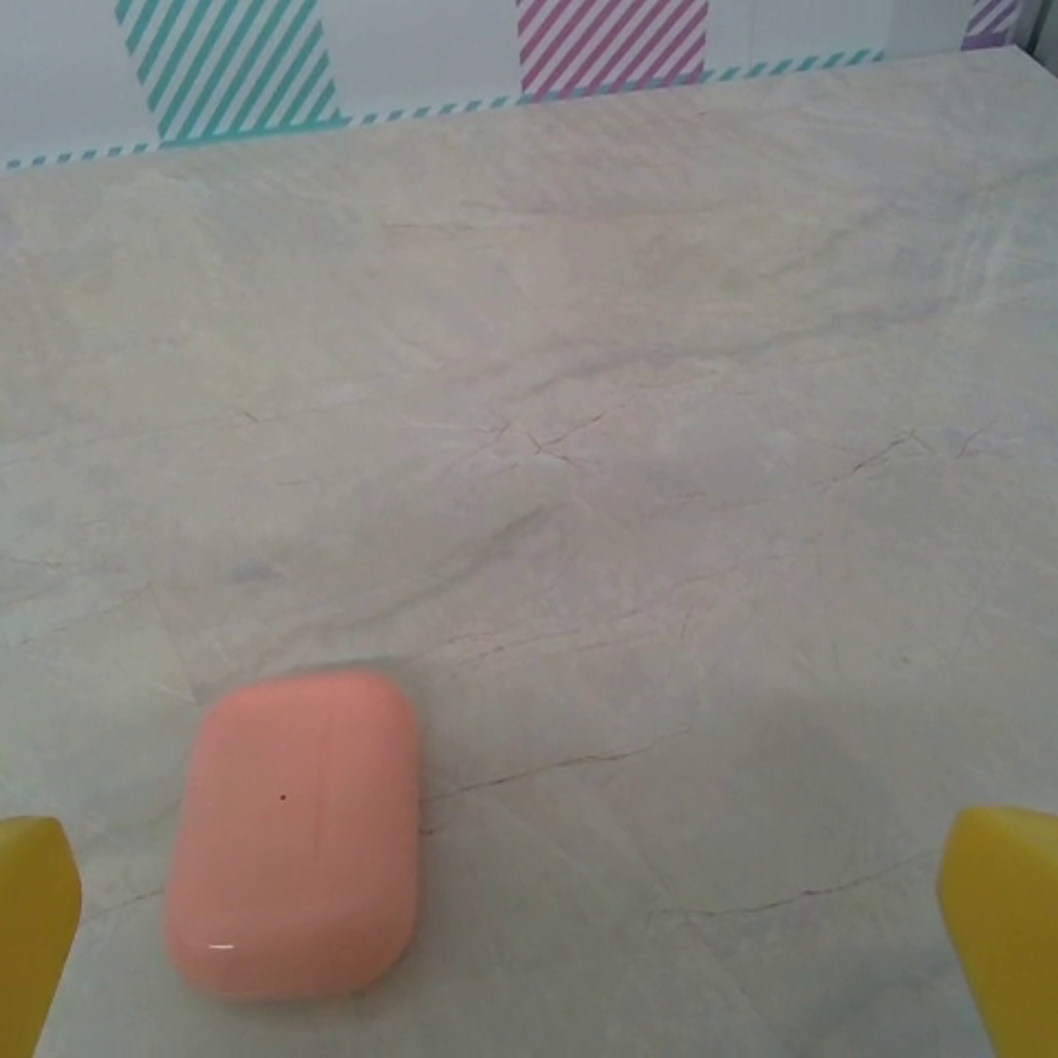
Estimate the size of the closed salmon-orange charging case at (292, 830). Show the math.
Physical size ~ 5.8 cm
Endpoints: (292, 677), (292, 999)
Size in the image = 999 - 677 = 322 px
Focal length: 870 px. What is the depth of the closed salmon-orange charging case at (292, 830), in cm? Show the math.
Distance from the camera = focal length * physical size / size in the image = 870 * 5.8 / 322 = 15.7 cm
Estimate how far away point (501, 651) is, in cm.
19.6
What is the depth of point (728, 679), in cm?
18.6
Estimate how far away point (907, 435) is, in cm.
22.9
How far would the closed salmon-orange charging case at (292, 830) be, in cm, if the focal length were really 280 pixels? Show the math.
Distance from the camera = focal length * physical size / size in the image = 280 * 5.8 / 322 = 5.0 cm
